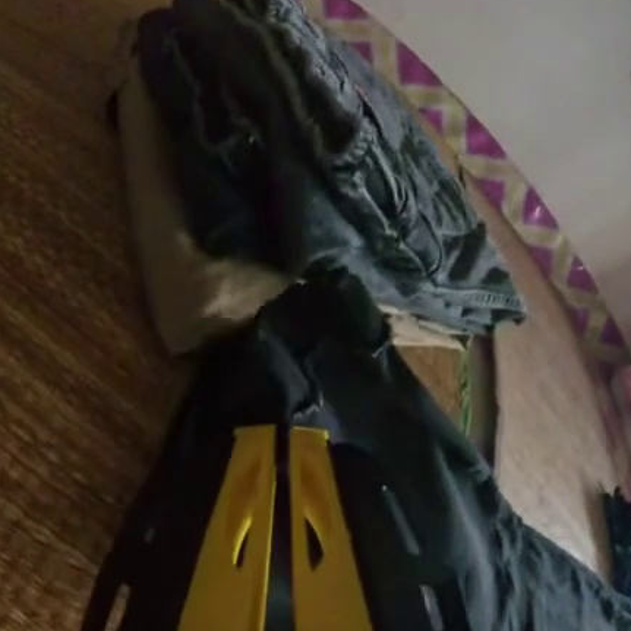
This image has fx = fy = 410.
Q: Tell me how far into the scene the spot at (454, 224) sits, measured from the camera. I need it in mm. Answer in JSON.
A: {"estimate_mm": 477}
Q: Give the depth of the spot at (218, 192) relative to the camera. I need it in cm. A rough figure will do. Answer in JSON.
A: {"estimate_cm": 26}
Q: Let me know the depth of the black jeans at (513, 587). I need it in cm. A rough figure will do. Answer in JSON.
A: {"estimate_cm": 39}
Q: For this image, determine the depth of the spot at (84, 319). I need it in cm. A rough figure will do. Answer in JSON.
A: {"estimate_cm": 23}
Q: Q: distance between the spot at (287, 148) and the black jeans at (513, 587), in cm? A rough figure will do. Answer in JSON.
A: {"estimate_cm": 51}
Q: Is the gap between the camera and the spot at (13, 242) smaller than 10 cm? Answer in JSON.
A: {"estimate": false}
